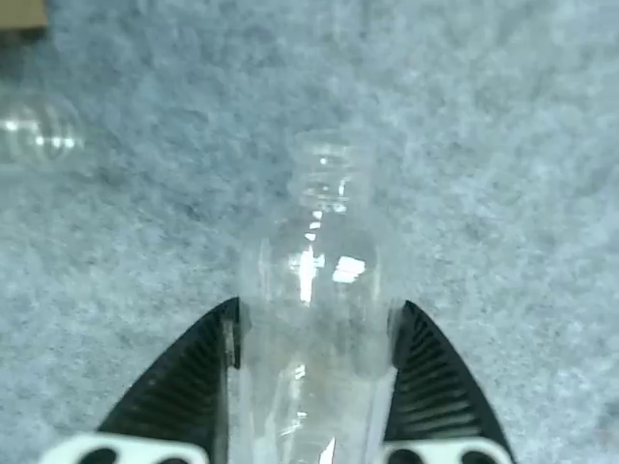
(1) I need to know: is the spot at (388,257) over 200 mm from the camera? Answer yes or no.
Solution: No.
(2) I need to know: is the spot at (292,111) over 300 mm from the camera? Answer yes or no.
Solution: No.
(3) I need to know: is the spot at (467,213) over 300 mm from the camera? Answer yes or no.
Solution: No.
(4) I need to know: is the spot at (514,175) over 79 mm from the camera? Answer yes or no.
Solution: Yes.
